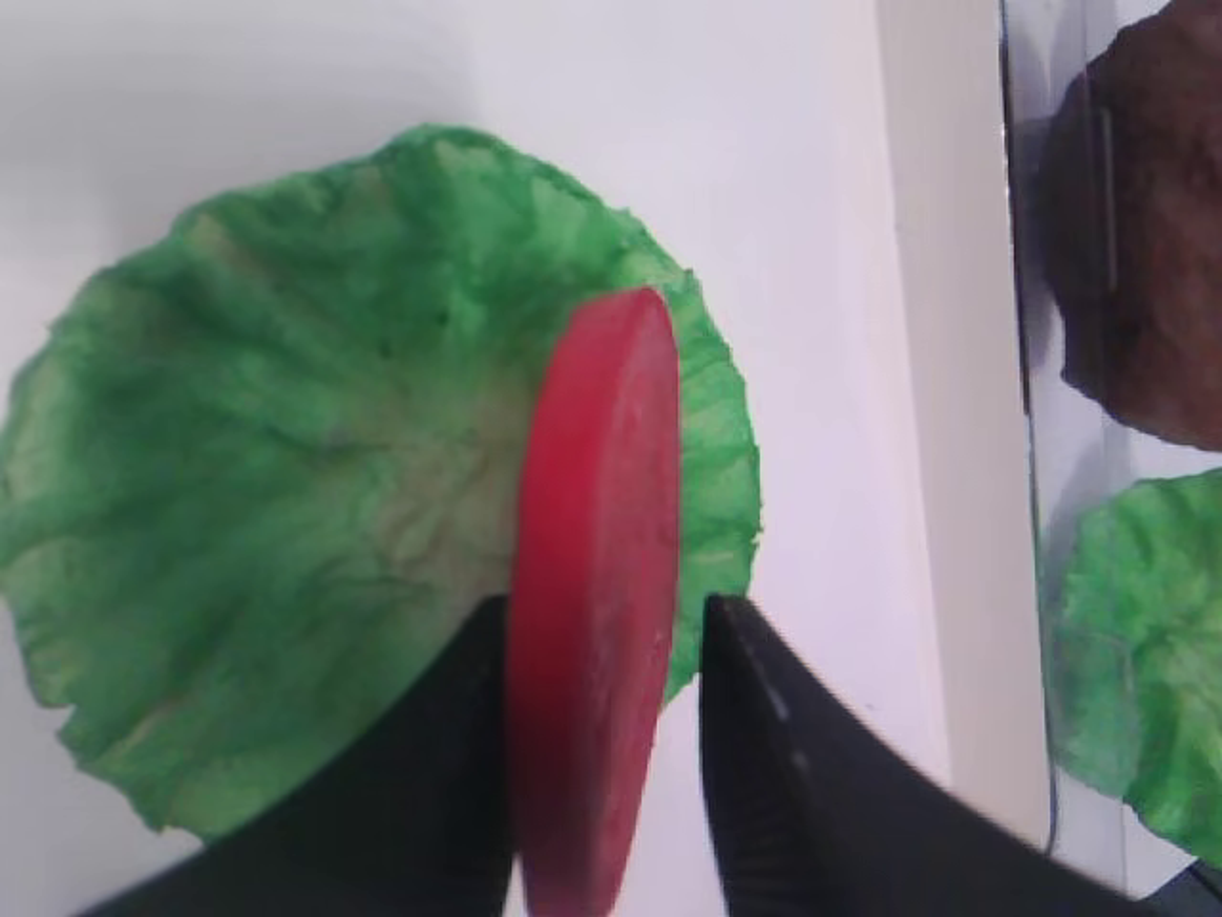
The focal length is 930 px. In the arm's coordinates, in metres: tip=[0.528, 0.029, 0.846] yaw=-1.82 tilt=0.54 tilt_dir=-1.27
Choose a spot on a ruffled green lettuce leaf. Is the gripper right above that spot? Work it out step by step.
Ruffled green lettuce leaf: at (287, 516)
Going straight down, the gripper lands at: (511, 564)
Offset right in the picture ≈ -0.035 m
Offset up in the picture ≈ 0.012 m
Picture right, in the arm's axes = (cos(yaw), sin(yaw)) = (cos(-1.82), sin(-1.82)) = (-0.247, -0.969)
Picture up, in the arm's axes = (-sin(yaw), cos(yaw)) = (0.969, -0.247)
Move = offset right × picture right + offset up × picture up = -0.035 × (-0.247, -0.969) + 0.012 × (0.969, -0.247) = (0.020, 0.031) m
Goal = tip + move = (0.528, 0.029) + (0.020, 0.031) = (0.548, 0.060) m
Length of the move = √(0.020² + 0.031²) = 0.037 m
Lined up (within 0.02 m)? 0.037 ≥ 0.02, so no
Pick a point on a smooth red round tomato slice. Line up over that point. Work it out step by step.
Smooth red round tomato slice: at (589, 614)
Going straight down, the gripper lands at: (511, 564)
Offset right in the picture ≈ -0.018 m, ignoring height (the point only appears right of the landing spot because of the viewpoint)
Offset up in the picture ≈ 0.013 m, ignoring height (the point only appears below the landing spot because of the viewpoint)
Picture right, in the arm's axes = (cos(yaw), sin(yaw)) = (cos(-1.82), sin(-1.82)) = (-0.247, -0.969)
Picture up, in the arm's axes = (-sin(yaw), cos(yaw)) = (0.969, -0.247)
Move = offset right × picture right + offset up × picture up = -0.018 × (-0.247, -0.969) + 0.013 × (0.969, -0.247) = (0.017, 0.014) m
Goal = tip + move = (0.528, 0.029) + (0.017, 0.014) = (0.545, 0.043) m
Length of the move = √(0.017² + 0.014²) = 0.022 m
Lined up to begin with (within 0.02 m)? 0.022 ≥ 0.02, so no
